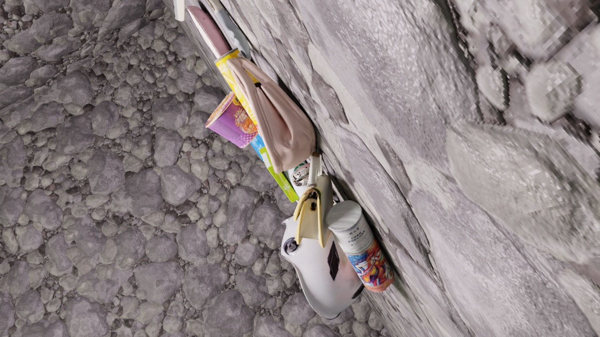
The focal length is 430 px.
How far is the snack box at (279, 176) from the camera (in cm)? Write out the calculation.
Edge pixels: (260, 149), (296, 201)
Real size parallel to the image plane ≈ 17.2 cm
Apparent size = √((296 − 260)² + (201 − 149)²) = 63 px
Depth = focal length × real size / apparent size = 430 × 17.2 / 63 = 117.4 cm
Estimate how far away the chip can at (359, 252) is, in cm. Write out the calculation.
Edge pixels: (337, 203), (382, 291)
Real size parallel to the image plane ≈ 19.4 cm
Apparent size = √((382 − 337)² + (291 − 203)²) = 99 px
Depth = focal length × real size / apparent size = 430 × 19.4 / 99 = 84.3 cm
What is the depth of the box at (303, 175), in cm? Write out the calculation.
Edge pixels: (297, 186), (320, 168)
Real size parallel to the image plane ≈ 6.8 cm
Apparent size = √((320 − 297)² + (186 − 168)²) = 29 px
Depth = focal length × real size / apparent size = 430 × 6.8 / 29 = 100.8 cm
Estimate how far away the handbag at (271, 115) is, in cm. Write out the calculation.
Edge pixels: (243, 57), (293, 168)
Real size parallel to the image plane ≈ 22.9 cm
Apparent size = √((293 − 243)² + (168 − 57)²) = 122 px
Depth = focal length × real size / apparent size = 430 × 22.9 / 122 = 80.7 cm
